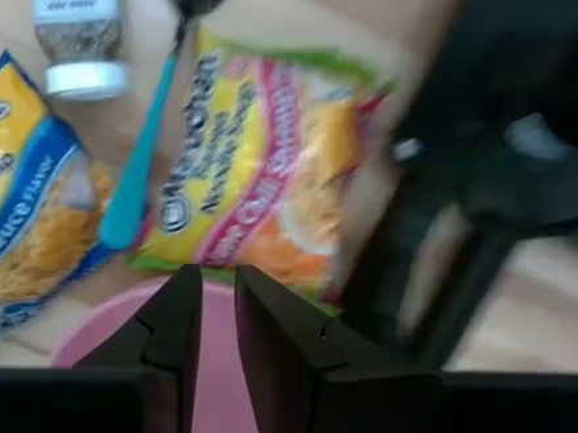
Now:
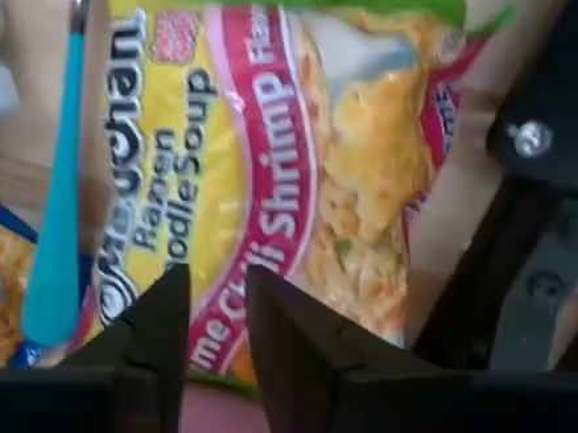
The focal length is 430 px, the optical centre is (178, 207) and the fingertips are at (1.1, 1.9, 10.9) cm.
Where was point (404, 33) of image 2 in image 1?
[346, 83]
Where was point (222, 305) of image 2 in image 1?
[242, 213]
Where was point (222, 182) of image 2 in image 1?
[252, 141]
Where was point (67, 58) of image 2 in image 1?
[163, 72]
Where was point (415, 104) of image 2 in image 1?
[350, 117]
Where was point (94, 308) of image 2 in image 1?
[154, 222]
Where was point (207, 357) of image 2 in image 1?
[226, 248]
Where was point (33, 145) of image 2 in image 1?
[123, 123]
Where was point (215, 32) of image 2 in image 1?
[257, 66]
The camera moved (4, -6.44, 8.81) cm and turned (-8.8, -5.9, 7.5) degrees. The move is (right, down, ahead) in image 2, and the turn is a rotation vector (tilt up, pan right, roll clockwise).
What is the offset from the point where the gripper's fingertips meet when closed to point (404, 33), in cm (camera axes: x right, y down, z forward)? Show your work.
Match in image 1: (346, 83)
Lens distortion: small
Corrected for the turn = (346, 83) rotated by (8.8, 5.9, -7.5) degrees = (388, -27)
Shift in y = -27 - 33 = -60 px
Pixels from centre = -27 - 207 = -234 px
Depth = (focal length * move down - pixels from centre * move ahead) / shift = (430 * (-6.44) - (-234) * 8.81) / (-60) = (-2769.2 - (-2061.54)) / (-60) = -707.66 / (-60) = 11.8 cm
Right of the camera = (x - centre x) * depth / focal length = (404 - 178) * 11.8 / 430 = 6.2 cm
Down from the camera = (y - centre y) * depth / focal length = (33 - 207) * 11.8 / 430 = -4.8 cm
Offset = (right, down, depth) - fingertips = (6.2, -4.8, 11.8) - (1.1, 1.9, 10.9) = (5.1, -6.7, 0.9) cm
Is that point where the fingertips would close? no
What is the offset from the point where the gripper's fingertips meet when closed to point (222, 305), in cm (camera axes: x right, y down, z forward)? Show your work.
Match in image 1: (242, 213)
Lens distortion: small
Corrected for the turn = (242, 213) rotated by (8.8, 5.9, -7.5) degrees = (285, 134)
Shift in y = 134 - 305 = -171 px
Pixels from centre = 134 - 207 = -73 px
Depth = (focal length * move down - pixels from centre * move ahead) / shift = (430 * (-6.44) - (-73) * 8.81) / (-171) = (-2769.2 - (-643.13)) / (-171) = -2126.07 / (-171) = 12.4 cm
Right of the camera = (x - centre x) * depth / focal length = (222 - 178) * 12.4 / 430 = 1.3 cm
Down from the camera = (y - centre y) * depth / focal length = (305 - 207) * 12.4 / 430 = 2.8 cm
Offset = (right, down, depth) - fingertips = (1.3, 2.8, 12.4) - (1.1, 1.9, 10.9) = (0.2, 0.9, 1.5) cm
Is that point where the fingertips would close? maybe
